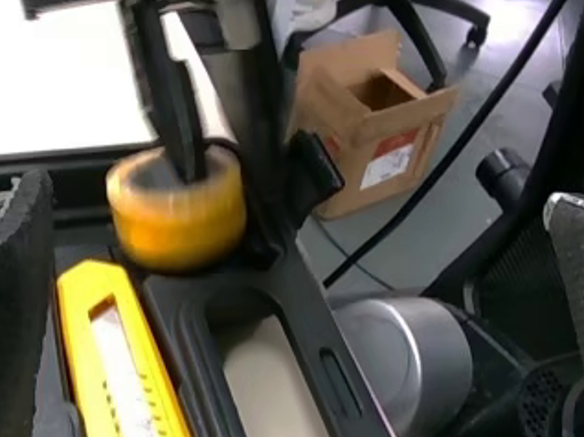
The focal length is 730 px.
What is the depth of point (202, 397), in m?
0.232
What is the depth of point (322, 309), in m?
0.260
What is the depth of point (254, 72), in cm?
24.6
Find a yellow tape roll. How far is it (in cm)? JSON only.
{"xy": [171, 223], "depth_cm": 25.0}
